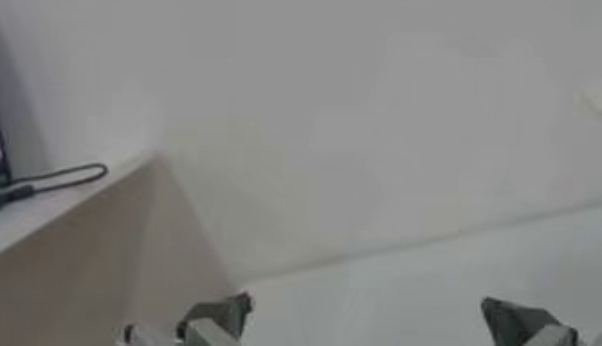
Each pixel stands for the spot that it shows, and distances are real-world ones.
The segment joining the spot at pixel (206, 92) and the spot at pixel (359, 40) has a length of 20.0 cm.
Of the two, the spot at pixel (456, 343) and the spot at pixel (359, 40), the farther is the spot at pixel (359, 40).
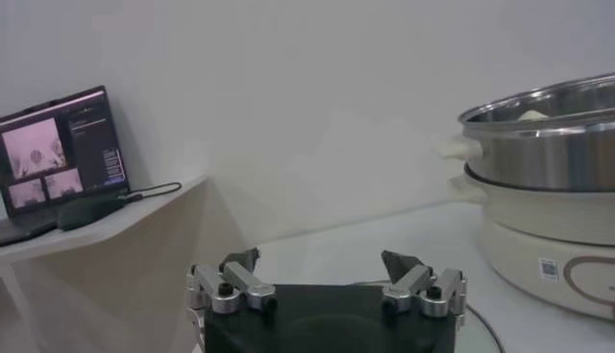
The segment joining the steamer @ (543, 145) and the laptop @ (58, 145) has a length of 95.5 cm.
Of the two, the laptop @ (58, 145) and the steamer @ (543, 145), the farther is the laptop.
